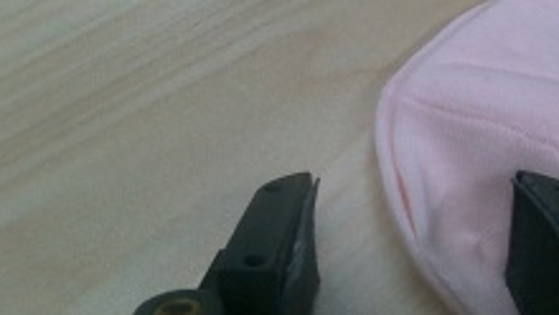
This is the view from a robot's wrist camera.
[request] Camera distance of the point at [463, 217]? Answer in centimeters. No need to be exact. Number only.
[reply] 9
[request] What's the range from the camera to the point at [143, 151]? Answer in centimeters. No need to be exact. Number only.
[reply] 12
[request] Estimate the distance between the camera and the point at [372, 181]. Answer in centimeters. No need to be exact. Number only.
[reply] 11
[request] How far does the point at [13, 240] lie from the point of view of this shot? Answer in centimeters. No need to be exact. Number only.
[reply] 12
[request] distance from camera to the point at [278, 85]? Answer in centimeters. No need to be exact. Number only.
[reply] 13
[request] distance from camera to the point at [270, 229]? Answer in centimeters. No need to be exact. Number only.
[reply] 8
